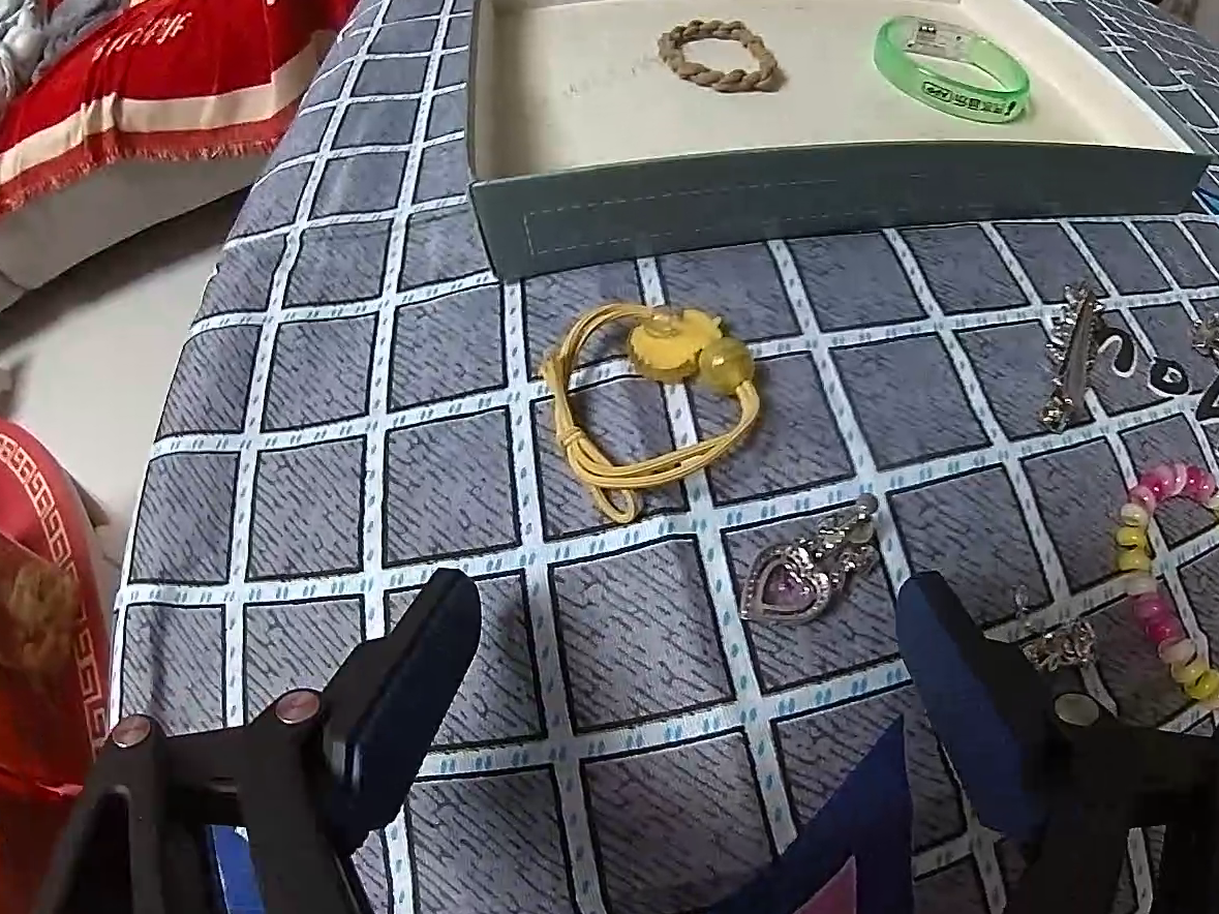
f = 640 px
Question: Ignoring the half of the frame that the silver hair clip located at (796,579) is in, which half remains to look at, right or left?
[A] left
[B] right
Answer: A

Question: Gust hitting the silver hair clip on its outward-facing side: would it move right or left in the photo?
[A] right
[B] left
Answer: B

